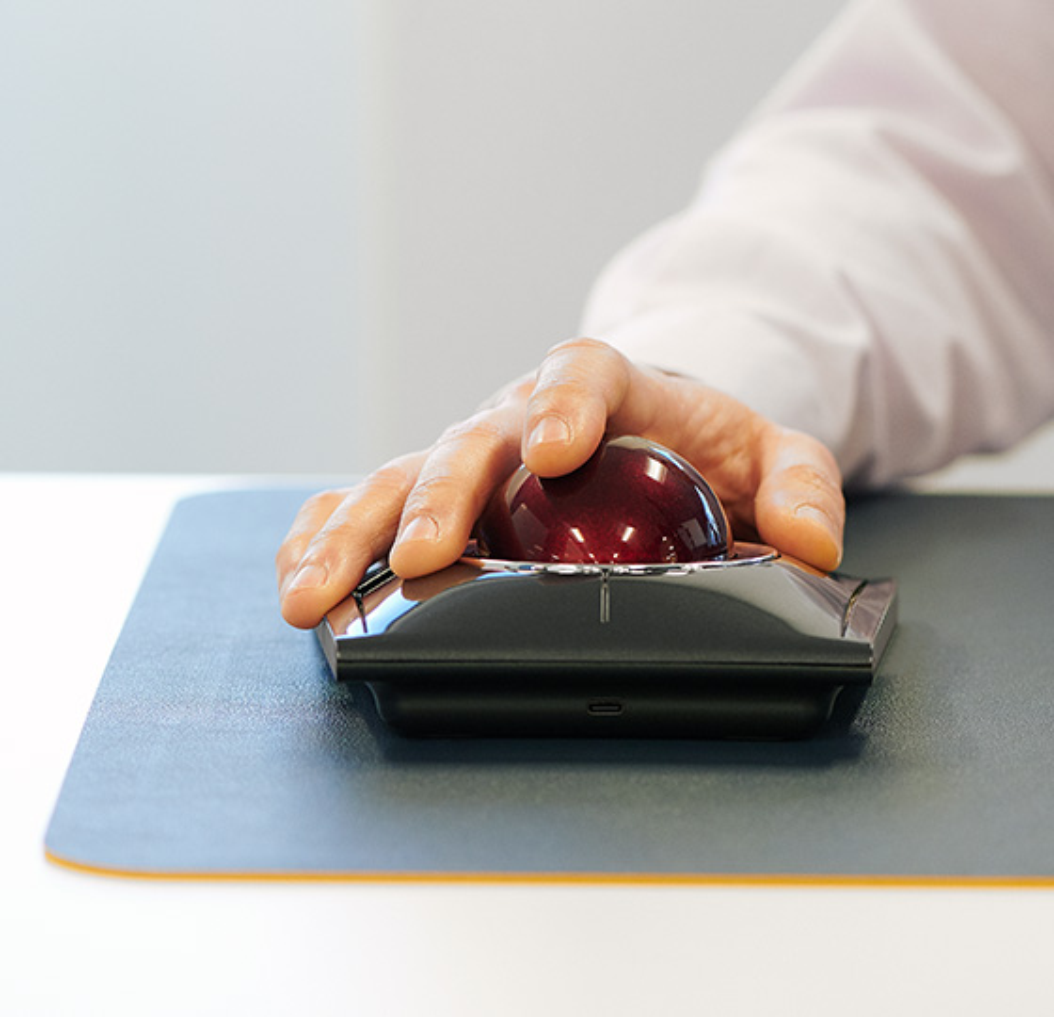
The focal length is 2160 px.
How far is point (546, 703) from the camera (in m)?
0.459
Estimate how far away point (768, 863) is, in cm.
40.4
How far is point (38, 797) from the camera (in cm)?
43.5
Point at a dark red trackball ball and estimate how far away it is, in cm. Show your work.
Pixel: (608, 511)
Endpoints: (480, 518), (719, 505)
Size in the image = √((719 − 480)² + (518 − 505)²) = 239 px
Actual size ≈ 5.6 cm
Depth = focal length × actual size / size in the image = 2160 × 5.6 / 239 = 50.6 cm
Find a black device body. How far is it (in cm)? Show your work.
Pixel: (612, 646)
Endpoints: (324, 646), (883, 646)
Size in the image = 883 − 324 = 559 px
Actual size ≈ 11.9 cm
Depth = focal length × actual size / size in the image = 2160 × 11.9 / 559 = 46.0 cm
